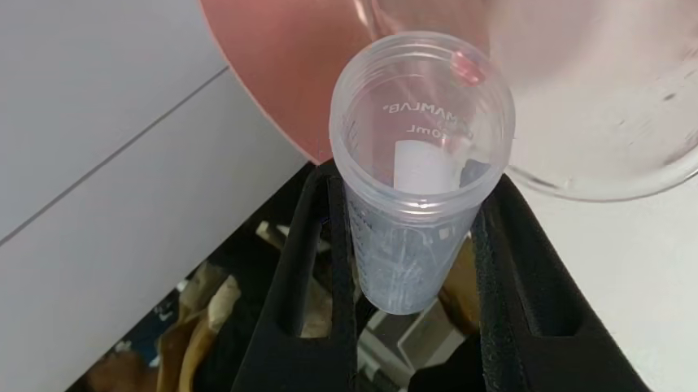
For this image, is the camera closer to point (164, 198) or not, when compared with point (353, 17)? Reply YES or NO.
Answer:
NO
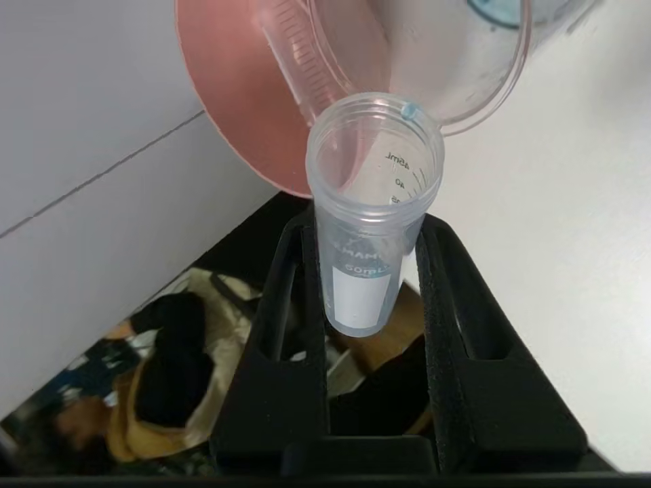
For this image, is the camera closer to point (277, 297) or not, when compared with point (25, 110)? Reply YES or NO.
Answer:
YES
